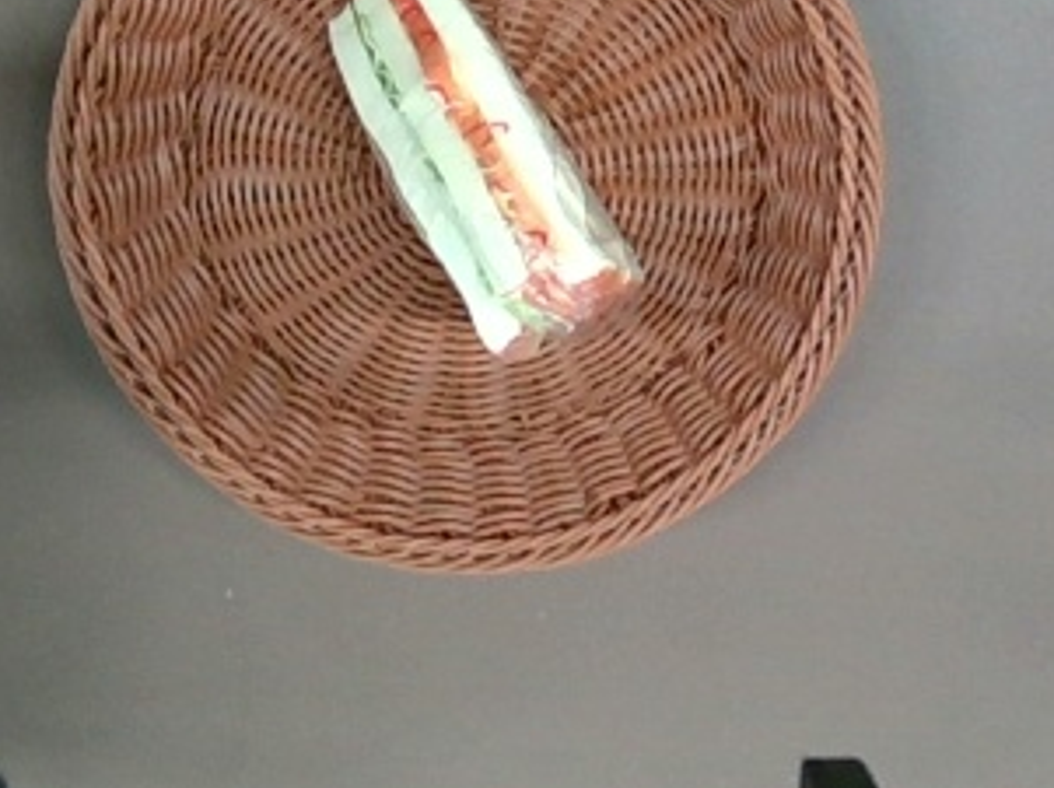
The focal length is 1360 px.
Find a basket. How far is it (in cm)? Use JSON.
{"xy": [260, 295], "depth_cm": 53.1}
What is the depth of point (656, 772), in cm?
61.5
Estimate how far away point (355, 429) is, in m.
0.542
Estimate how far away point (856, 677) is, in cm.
60.5
